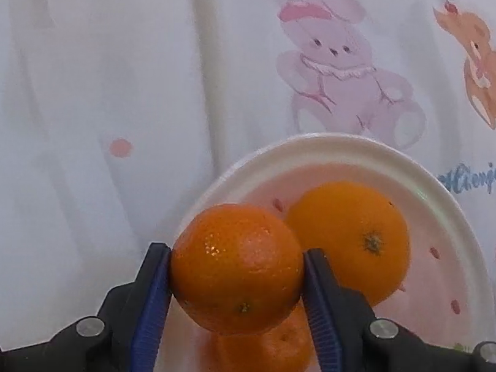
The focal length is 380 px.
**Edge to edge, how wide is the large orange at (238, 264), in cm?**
4.0 centimetres wide.

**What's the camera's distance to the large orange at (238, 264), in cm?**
10.3 centimetres.

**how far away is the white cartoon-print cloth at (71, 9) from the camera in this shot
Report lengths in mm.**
Roughly 197 millimetres.

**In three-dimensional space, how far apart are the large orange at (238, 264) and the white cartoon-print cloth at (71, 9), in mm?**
About 181 millimetres, straight-line.

